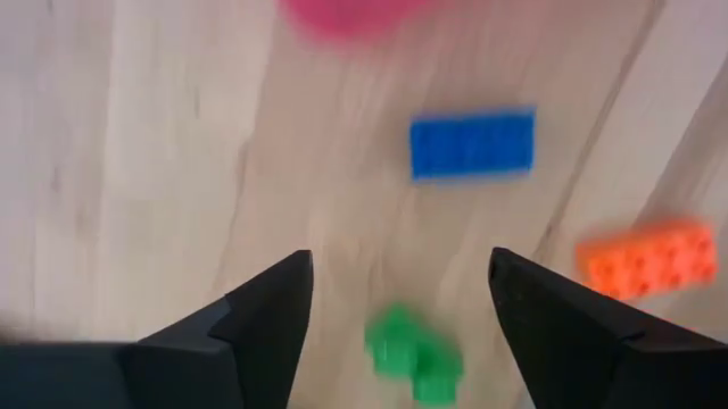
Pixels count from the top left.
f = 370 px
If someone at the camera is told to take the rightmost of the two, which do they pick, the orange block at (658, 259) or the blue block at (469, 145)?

The orange block

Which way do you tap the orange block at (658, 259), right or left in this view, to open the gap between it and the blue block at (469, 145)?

Right

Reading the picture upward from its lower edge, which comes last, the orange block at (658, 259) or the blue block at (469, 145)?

The blue block

